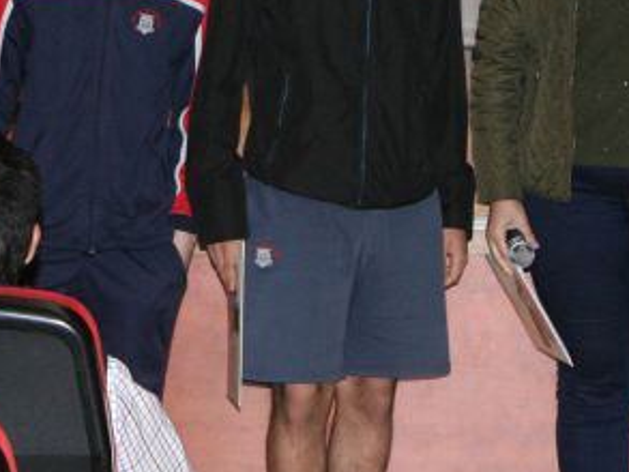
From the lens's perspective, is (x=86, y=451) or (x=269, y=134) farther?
(x=269, y=134)

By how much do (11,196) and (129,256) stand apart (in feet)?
3.10

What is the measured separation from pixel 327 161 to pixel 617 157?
0.45 metres

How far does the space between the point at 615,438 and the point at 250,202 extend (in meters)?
0.72

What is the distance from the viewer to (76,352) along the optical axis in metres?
2.66

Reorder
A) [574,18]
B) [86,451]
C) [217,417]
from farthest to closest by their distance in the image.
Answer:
[217,417] → [574,18] → [86,451]

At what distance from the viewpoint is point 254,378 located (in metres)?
3.83

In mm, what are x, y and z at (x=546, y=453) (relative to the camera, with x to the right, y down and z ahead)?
(429, 404, 4448)

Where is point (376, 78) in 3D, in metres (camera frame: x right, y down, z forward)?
(0.10, -0.25, 3.76)

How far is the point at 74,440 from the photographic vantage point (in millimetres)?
2712

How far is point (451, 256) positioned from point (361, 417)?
12.3 inches

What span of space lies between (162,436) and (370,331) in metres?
0.87

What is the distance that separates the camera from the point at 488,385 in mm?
4430

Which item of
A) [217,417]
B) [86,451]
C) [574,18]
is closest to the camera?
[86,451]

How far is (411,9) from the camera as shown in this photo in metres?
3.77

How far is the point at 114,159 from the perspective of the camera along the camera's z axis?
153 inches

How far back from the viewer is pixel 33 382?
8.81 ft

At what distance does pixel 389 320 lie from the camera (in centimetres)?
388

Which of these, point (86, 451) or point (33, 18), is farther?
point (33, 18)

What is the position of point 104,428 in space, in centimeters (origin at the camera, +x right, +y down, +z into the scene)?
(-24, 22, 269)

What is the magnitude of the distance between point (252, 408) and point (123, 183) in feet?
2.37

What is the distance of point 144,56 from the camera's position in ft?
12.8
